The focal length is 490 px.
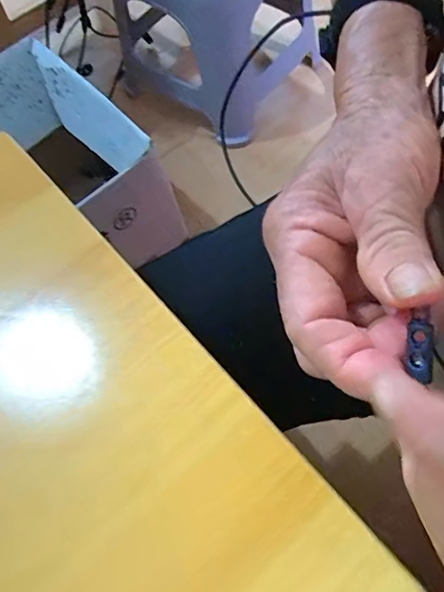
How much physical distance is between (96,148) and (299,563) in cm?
64.9

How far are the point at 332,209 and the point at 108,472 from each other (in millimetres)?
136

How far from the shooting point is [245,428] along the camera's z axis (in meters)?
0.204

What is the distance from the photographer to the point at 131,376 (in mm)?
219

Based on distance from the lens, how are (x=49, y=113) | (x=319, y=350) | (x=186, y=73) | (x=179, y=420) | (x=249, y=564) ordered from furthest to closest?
1. (x=186, y=73)
2. (x=49, y=113)
3. (x=179, y=420)
4. (x=249, y=564)
5. (x=319, y=350)

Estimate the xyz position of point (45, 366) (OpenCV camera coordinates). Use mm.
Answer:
(-216, 83, 630)

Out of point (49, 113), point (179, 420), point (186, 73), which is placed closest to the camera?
point (179, 420)

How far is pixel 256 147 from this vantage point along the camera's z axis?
2.920 feet

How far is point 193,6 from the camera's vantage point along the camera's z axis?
0.668m

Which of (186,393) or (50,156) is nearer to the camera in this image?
(186,393)

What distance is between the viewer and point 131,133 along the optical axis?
0.573 meters

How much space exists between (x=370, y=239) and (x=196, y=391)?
97 mm

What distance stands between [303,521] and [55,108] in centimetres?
70.7

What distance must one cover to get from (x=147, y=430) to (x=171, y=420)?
10 mm

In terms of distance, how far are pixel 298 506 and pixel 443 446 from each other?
0.093m

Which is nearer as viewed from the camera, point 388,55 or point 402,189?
point 402,189

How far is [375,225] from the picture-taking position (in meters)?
0.162

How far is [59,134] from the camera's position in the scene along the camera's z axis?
0.751 meters

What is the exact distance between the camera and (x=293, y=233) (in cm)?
17.5

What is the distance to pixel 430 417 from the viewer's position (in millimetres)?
115

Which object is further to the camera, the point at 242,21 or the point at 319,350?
the point at 242,21

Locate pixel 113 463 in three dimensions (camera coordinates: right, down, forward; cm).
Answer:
(-4.3, 6.6, 20.8)

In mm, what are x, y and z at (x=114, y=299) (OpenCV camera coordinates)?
(-139, 2, 653)
